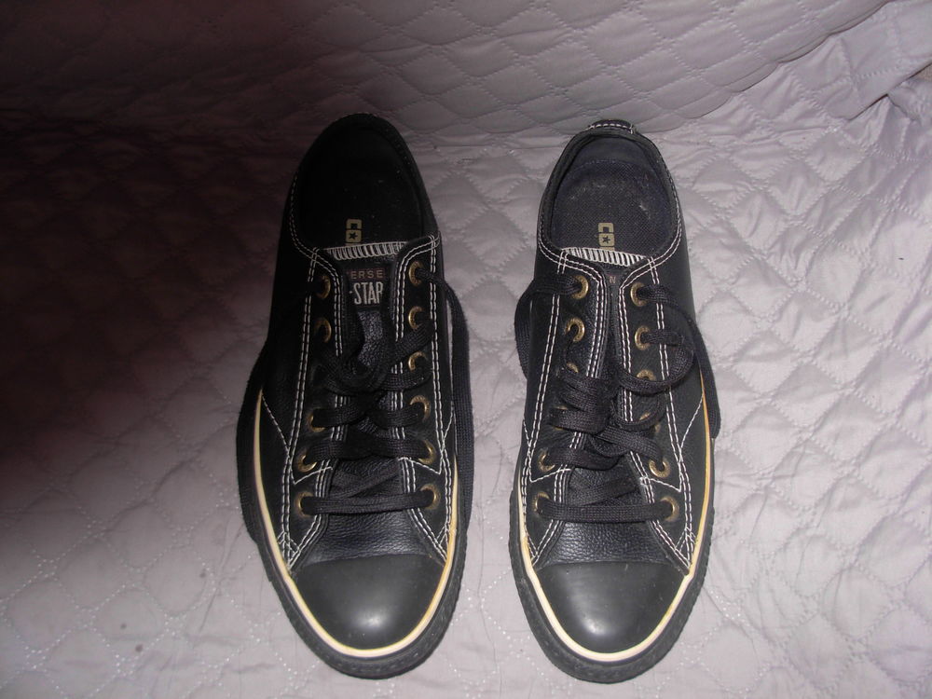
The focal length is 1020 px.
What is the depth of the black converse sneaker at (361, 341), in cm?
52.6
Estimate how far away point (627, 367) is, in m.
0.479
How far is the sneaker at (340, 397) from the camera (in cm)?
52.6
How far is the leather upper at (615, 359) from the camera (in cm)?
52.6
